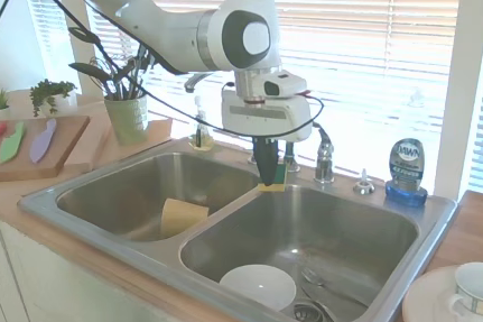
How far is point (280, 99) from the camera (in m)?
0.730
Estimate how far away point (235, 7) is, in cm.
66.4
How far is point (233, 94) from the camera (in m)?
0.821
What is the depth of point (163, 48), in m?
0.685
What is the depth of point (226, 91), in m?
0.850
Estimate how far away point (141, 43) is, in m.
0.672
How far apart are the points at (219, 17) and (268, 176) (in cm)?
30.9
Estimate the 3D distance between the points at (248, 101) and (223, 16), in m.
0.173
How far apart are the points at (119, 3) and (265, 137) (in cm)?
36.4
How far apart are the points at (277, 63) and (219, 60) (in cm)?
13.0
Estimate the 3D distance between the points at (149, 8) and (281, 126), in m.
0.276
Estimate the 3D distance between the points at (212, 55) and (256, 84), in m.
0.108
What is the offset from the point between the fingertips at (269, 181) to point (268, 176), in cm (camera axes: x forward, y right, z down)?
-1.8, -0.2, -0.9
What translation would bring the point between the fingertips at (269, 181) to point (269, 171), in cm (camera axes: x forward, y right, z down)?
-2.5, 0.0, -1.9
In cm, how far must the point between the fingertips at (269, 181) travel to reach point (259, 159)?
4.7
